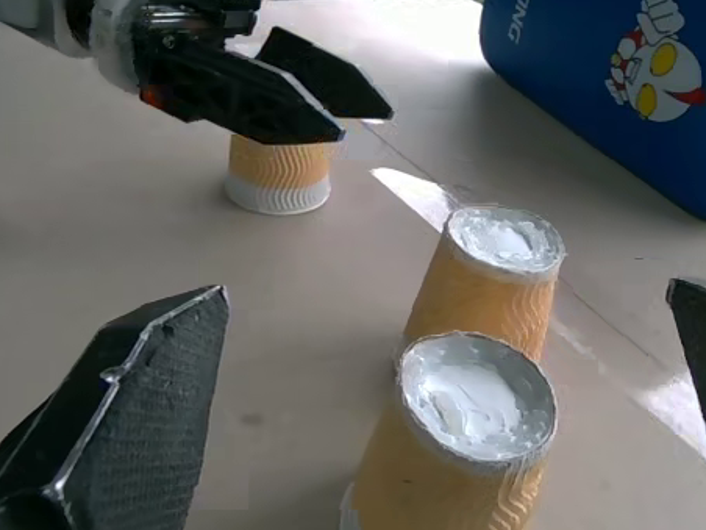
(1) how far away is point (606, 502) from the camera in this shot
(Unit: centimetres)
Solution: 26.4 centimetres
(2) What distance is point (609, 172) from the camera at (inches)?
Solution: 19.7 inches
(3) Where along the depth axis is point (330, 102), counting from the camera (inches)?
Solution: 12.6 inches
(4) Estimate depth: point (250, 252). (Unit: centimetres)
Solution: 37.5 centimetres
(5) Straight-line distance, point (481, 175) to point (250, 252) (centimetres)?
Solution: 19.8 centimetres
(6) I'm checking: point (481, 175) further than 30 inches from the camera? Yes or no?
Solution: no
